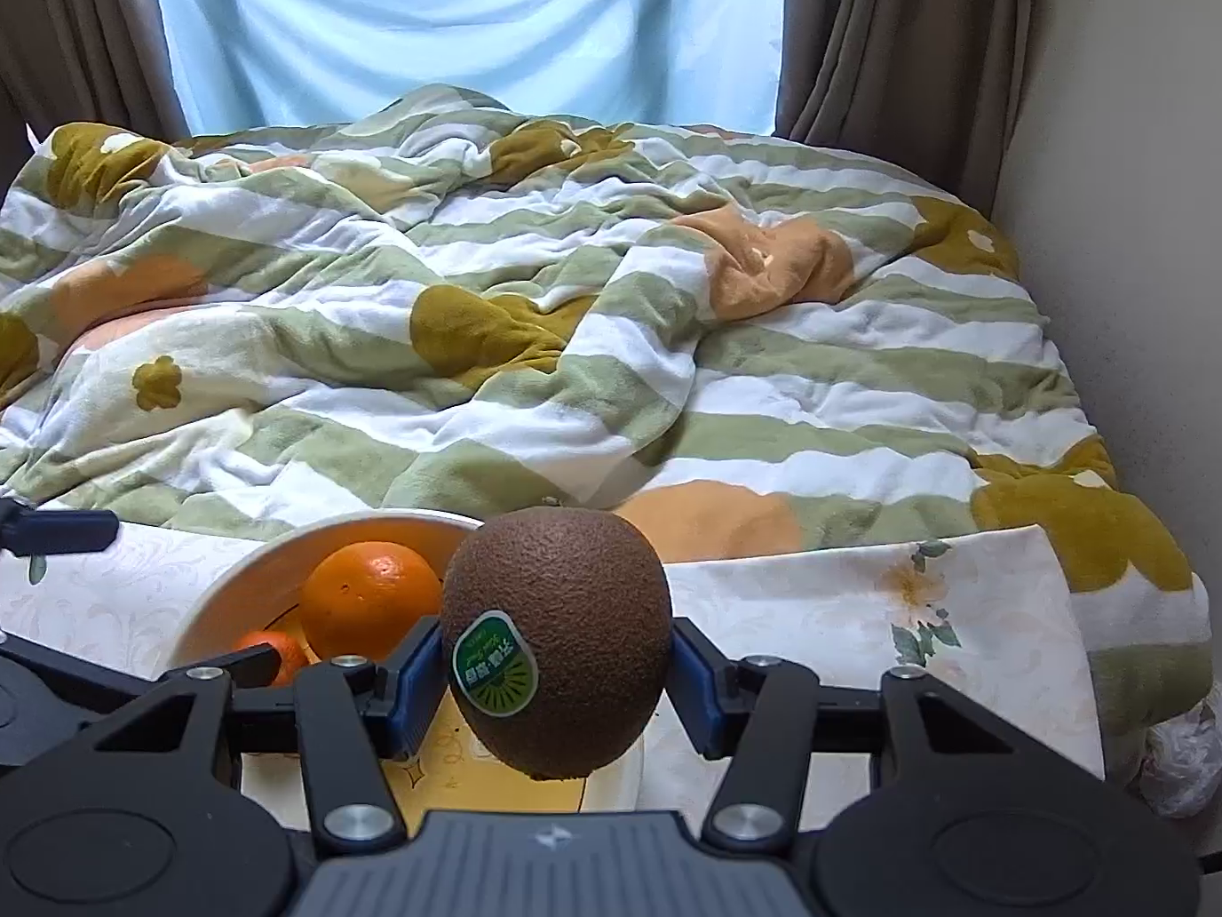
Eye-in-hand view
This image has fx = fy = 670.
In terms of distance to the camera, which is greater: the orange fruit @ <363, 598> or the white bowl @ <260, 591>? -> white bowl
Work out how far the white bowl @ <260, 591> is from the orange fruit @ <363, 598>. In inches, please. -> 2.8
